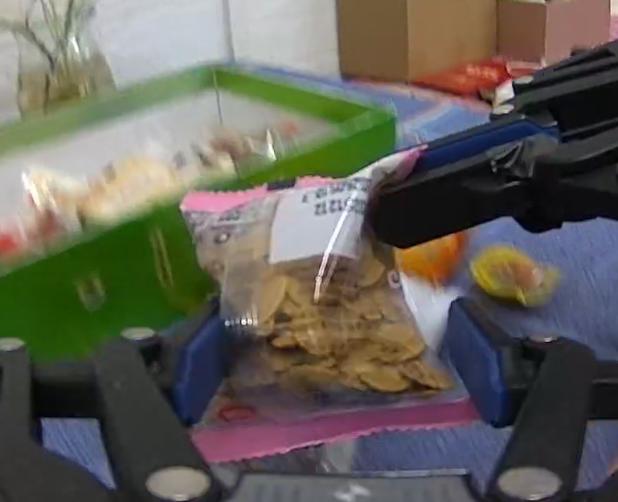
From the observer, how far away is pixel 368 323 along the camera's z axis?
14.5cm

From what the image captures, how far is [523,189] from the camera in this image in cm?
13.8

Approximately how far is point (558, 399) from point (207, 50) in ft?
2.60

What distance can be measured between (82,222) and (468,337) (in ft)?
0.84

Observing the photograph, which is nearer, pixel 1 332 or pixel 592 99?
pixel 592 99

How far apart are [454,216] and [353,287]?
1.23 inches

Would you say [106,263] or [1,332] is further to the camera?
[106,263]

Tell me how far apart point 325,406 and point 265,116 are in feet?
1.11

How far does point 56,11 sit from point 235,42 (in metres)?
0.32

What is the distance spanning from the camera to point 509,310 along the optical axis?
11.07 inches

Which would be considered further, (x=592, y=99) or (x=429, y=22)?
(x=429, y=22)

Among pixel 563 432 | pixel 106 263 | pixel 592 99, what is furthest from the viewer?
pixel 106 263

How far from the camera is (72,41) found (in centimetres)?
55.5

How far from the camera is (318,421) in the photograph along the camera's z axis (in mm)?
145

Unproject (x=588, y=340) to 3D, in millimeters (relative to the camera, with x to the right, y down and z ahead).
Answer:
(127, 45, 254)

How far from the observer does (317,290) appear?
0.15 meters

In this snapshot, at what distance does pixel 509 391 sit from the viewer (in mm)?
101

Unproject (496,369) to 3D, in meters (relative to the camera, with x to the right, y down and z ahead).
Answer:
(0.034, 0.023, 0.106)

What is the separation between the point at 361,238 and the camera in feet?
0.50

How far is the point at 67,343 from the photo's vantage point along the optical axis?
0.26 m

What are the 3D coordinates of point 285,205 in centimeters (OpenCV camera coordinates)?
(-0.6, -1.2, 16.2)

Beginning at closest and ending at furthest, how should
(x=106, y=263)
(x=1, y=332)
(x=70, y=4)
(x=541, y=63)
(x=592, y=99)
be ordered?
1. (x=592, y=99)
2. (x=1, y=332)
3. (x=106, y=263)
4. (x=70, y=4)
5. (x=541, y=63)

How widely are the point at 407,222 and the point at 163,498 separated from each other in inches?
4.19
